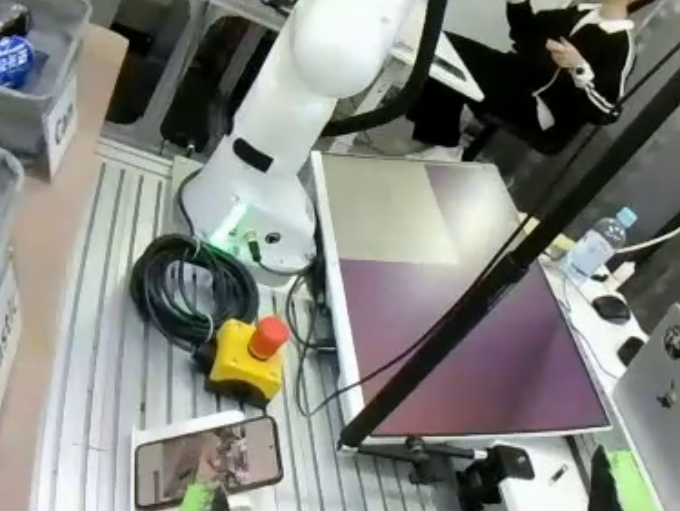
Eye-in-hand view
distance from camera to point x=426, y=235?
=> 41 in
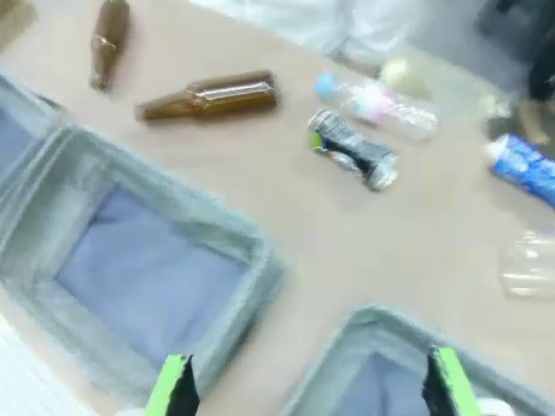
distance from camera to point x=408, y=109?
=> 21 in
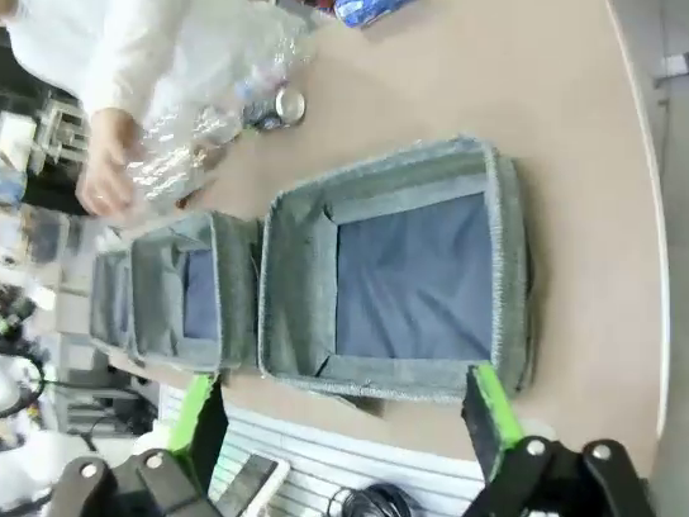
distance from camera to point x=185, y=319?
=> 31 in
